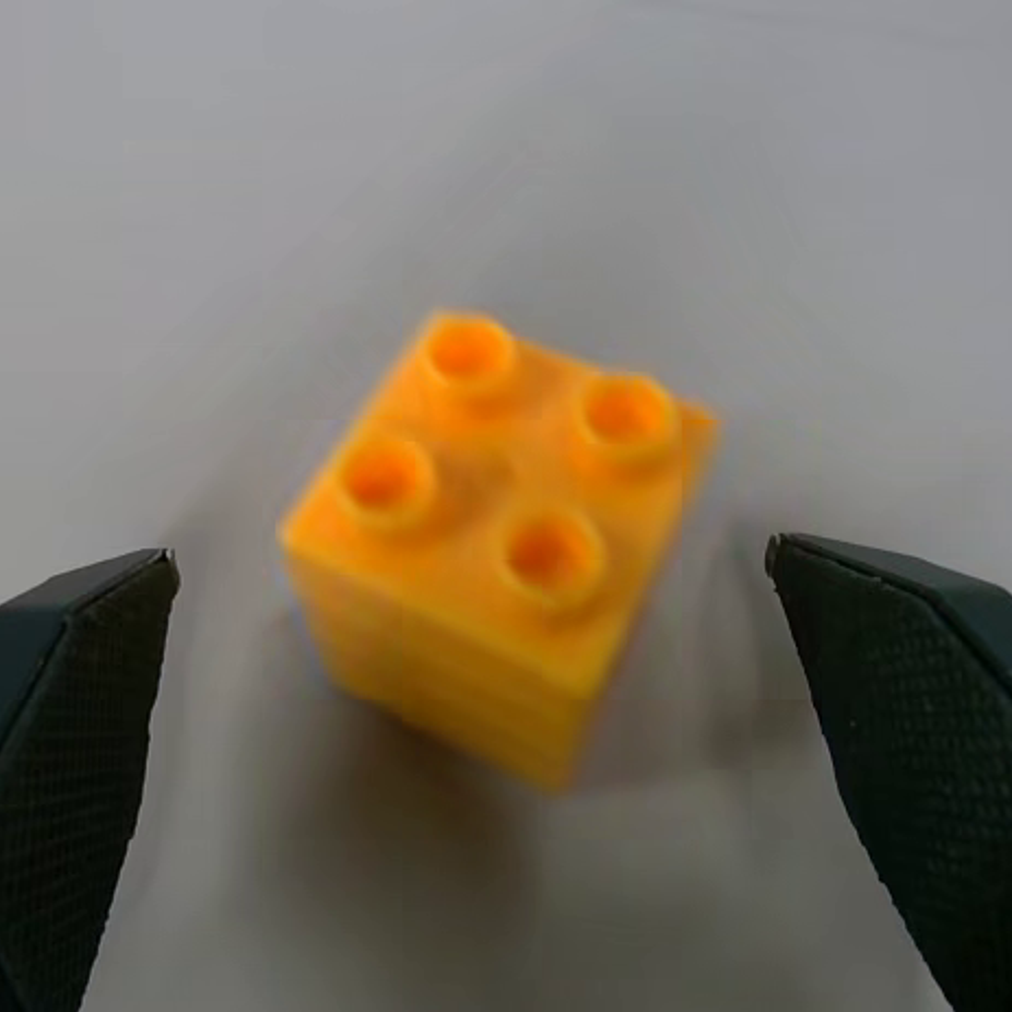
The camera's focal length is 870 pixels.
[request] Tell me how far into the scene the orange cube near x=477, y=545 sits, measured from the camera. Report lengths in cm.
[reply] About 8.4 cm.
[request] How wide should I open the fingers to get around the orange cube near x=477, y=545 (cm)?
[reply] About 3.3 cm.
